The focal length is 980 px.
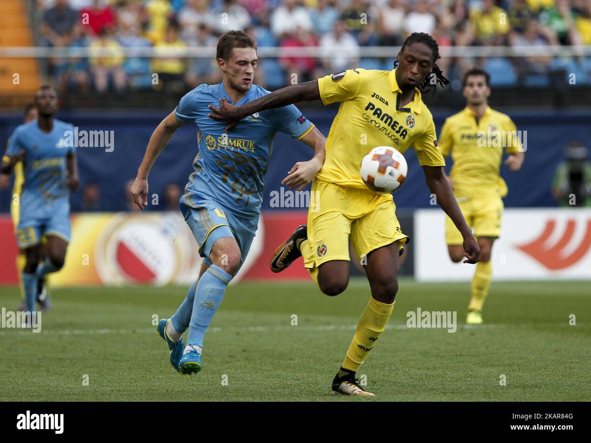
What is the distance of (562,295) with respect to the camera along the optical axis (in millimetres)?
14761

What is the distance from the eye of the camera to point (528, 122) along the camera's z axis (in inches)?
803

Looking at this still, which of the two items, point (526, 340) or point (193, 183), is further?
point (526, 340)

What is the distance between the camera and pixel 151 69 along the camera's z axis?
19.5 metres

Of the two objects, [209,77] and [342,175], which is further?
[209,77]

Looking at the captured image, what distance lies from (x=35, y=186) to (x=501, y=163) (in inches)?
449

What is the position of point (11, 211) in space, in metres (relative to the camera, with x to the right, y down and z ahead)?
(-5.56, -0.20, 19.14)

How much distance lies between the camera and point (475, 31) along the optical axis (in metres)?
21.3

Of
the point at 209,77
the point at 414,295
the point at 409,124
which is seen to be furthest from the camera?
the point at 209,77

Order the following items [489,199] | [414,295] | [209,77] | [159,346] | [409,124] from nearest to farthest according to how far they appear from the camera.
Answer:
[409,124], [159,346], [489,199], [414,295], [209,77]

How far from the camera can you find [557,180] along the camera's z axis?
2054 centimetres

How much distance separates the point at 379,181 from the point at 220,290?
133 centimetres

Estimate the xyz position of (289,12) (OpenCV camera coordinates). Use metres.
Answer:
(-0.12, -4.53, 21.20)

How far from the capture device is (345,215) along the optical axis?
682 centimetres

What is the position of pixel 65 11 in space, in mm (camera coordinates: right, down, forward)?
(-4867, -4432, 20653)

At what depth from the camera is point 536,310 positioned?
41.5 ft

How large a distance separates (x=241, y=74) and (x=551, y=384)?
313 centimetres

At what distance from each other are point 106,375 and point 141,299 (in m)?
7.01

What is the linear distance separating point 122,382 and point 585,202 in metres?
14.6

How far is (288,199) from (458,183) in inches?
296

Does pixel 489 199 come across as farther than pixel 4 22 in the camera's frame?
No

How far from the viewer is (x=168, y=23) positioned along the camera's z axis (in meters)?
21.0

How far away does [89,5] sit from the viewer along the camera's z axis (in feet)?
70.2
